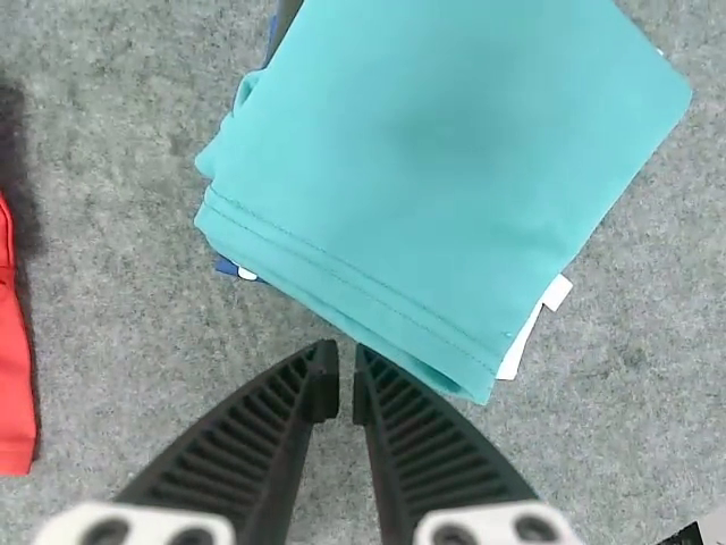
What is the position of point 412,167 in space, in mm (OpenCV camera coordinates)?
(15, -40, 195)

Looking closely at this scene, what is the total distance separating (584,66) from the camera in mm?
195

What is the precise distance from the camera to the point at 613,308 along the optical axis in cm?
29.1

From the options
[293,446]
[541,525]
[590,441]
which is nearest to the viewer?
[541,525]

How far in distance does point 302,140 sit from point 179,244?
108 mm

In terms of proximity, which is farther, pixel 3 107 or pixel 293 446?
pixel 3 107

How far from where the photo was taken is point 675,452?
0.300 meters

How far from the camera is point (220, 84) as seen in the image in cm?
25.9

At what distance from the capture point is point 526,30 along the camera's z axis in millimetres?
191

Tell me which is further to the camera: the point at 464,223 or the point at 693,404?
the point at 693,404

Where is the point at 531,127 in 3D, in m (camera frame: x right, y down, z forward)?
(0.060, -0.055, 0.196)

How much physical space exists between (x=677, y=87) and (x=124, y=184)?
0.254 m

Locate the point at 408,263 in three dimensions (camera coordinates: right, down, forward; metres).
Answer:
(0.014, -0.003, 0.200)

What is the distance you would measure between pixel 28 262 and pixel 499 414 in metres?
0.261

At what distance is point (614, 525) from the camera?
0.981 feet

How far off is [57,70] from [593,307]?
0.305 meters

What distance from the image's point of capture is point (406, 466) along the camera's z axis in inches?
3.62

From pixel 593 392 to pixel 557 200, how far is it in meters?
0.145

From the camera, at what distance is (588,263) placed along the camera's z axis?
288 mm

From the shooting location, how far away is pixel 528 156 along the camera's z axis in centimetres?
19.7

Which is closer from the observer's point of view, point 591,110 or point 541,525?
point 541,525

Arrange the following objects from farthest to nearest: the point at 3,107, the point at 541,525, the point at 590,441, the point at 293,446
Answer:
the point at 590,441, the point at 3,107, the point at 293,446, the point at 541,525

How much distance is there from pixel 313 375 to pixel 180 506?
0.149 feet
